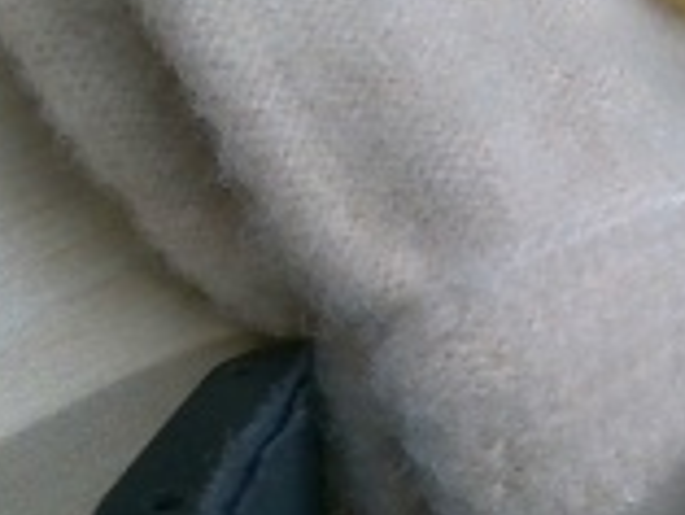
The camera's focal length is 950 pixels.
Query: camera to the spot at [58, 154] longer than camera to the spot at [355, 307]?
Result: Yes.
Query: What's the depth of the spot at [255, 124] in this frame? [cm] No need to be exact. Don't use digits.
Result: Ten centimetres.
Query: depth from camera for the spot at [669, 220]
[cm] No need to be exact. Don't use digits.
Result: Ten centimetres.
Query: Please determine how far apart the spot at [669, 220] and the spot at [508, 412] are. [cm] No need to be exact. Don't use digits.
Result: Three centimetres.
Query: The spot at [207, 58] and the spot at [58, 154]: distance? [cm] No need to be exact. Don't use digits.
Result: Three centimetres.
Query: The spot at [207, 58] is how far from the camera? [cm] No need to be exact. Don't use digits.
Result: Ten centimetres.
